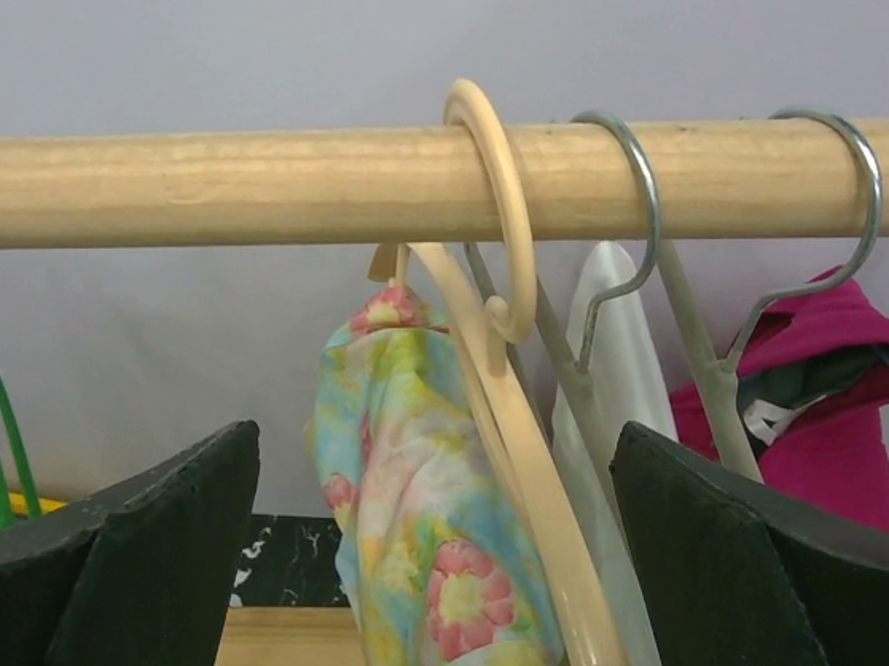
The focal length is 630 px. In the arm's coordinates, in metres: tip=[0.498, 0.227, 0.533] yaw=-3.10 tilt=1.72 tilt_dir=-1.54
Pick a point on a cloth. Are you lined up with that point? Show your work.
Cloth: at (438, 561)
Going straight down, the gripper lands at: (448, 654)
Offset right in the picture ≈ -0.002 m
Offset up in the picture ≈ 0.036 m
Picture right, in the arm's axes = (cos(yaw), sin(yaw)) = (cos(-3.10), sin(-3.10)) = (-0.999, -0.042)
Picture up, in the arm's axes = (-sin(yaw), cos(yaw)) = (0.042, -0.999)
Move = offset right × picture right + offset up × picture up = -0.002 × (-0.999, -0.042) + 0.036 × (0.042, -0.999) = (0.004, -0.036) m
New position = tip + move = (0.498, 0.227) + (0.004, -0.036) = (0.502, 0.191) m
Distance to move = √(0.004² + (-0.036)²) = 0.036 m
Lined up (within 0.02 m)? 0.036 ≥ 0.02, so no
